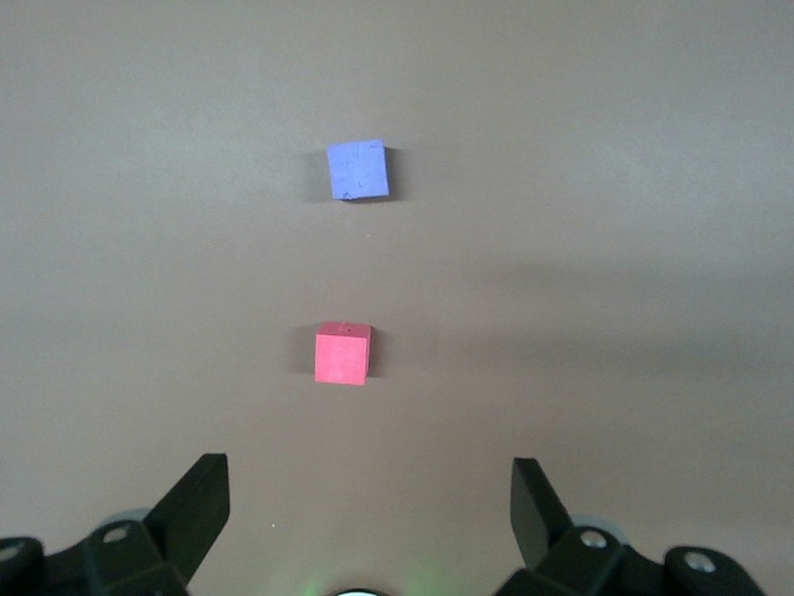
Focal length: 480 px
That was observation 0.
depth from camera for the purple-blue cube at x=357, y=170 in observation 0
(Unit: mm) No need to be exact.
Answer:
526 millimetres
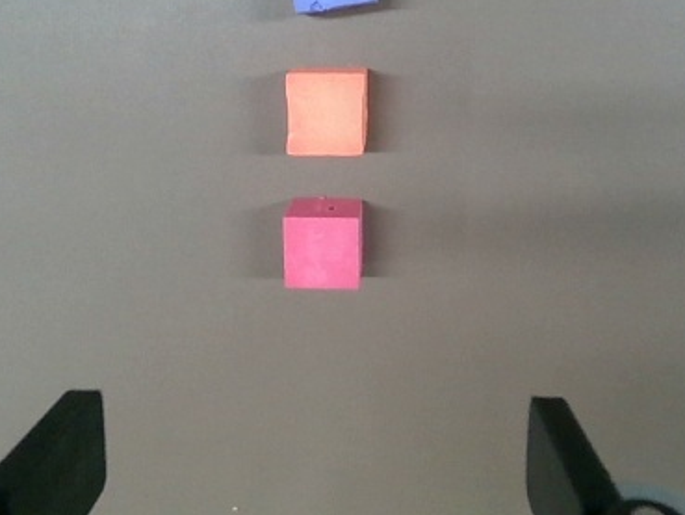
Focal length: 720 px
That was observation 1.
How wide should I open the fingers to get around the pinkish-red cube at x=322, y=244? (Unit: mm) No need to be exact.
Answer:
63 millimetres
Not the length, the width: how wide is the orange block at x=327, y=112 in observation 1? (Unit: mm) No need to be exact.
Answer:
62 millimetres
